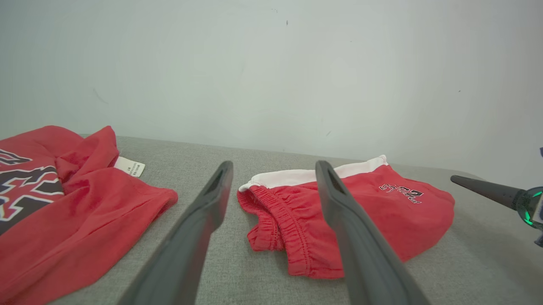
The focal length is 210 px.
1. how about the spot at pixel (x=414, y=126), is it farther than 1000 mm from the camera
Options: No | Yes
No
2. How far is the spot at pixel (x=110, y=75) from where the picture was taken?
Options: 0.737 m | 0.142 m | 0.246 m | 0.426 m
0.426 m
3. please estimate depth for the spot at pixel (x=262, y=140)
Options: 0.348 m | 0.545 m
0.545 m
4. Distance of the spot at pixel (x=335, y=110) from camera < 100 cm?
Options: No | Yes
Yes
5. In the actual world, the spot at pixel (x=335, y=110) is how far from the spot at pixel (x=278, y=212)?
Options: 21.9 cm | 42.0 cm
42.0 cm
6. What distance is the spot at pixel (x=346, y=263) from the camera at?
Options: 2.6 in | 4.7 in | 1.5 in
2.6 in
